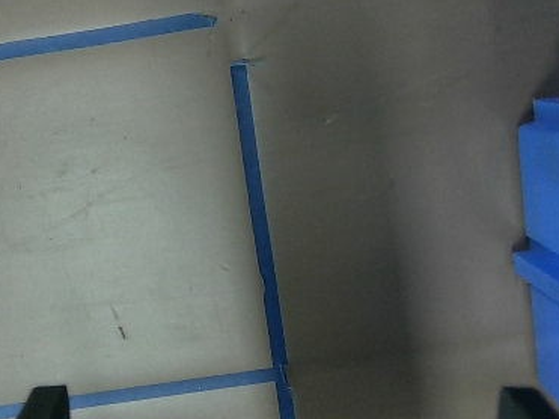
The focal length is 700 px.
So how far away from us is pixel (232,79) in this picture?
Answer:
The camera is separated from pixel (232,79) by 43.3 cm.
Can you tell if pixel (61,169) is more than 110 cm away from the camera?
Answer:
no
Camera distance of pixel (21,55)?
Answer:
Looking through the camera, pixel (21,55) is about 42.0 cm away.
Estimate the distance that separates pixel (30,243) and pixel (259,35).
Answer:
The 3D distance between pixel (30,243) and pixel (259,35) comes to 20.0 cm.
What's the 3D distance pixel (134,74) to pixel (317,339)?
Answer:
The real-world distance between pixel (134,74) and pixel (317,339) is approximately 21.2 cm.
